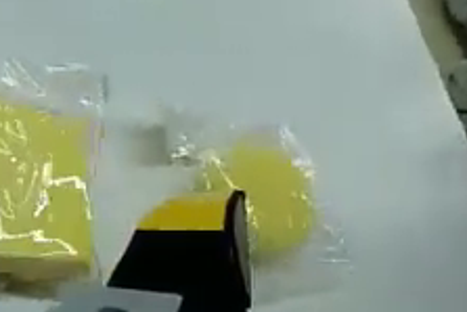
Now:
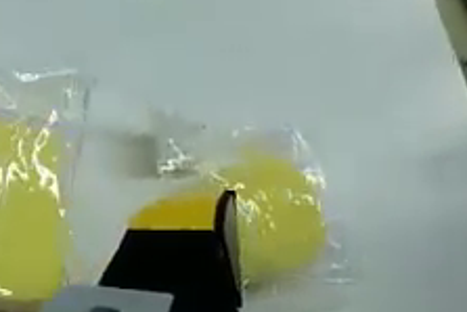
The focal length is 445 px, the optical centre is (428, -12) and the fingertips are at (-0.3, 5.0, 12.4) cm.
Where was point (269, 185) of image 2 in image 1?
[264, 173]
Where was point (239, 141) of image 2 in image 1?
[236, 133]
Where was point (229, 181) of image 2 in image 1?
[231, 172]
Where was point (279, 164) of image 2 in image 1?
[272, 155]
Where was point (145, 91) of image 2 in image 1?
[155, 87]
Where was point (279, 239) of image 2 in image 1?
[276, 217]
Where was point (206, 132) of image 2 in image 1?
[209, 125]
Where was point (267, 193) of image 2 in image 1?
[263, 180]
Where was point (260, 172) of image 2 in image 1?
[256, 161]
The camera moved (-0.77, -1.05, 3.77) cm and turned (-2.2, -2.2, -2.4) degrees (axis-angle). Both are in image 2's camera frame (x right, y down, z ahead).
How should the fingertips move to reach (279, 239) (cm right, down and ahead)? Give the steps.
Match in image 1: (276, 217)
Lens distortion: too large to triangulate
Estimated depth ≈ 21.0 cm
Right of the camera ≈ -8.4 cm
Down from the camera ≈ 14.1 cm
From the fingertips = (right, down, depth) − fingertips = (-8.4, 14.1, 21.0) − (-0.3, 5.0, 12.4) = (-8.1, 9.1, 8.6) cm
Would the fingertips close on that exact spot? no
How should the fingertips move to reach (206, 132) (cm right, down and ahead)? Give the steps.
Match in image 1: (209, 125)
Lens distortion: noticeable, but triangulation still works here
Without the rotation = (209, 125) rotated by (2.2, 2.2, 2.4) degrees = (227, 96)
Disparity in y = 96 − 132 = -36 px
Pixels from centre = 96 − (-12) = 108 px
Depth = (focal length × move down − pixels from centre × move ahead) ÷ disparity = (445 × (-1.05) − 108 × 3.77) ÷ (-36) = (-467.25 − 407.16) ÷ (-36) = -874.41 ÷ (-36) = 24.3 cm
Right of the camera ≈ -13.9 cm
Down from the camera ≈ 9.1 cm
From the fingertips = (right, down, depth) − fingertips = (-13.9, 9.1, 24.3) − (-0.3, 5.0, 12.4) = (-13.6, 4.1, 11.9) cm
Would the fingertips close on that exact spot? no
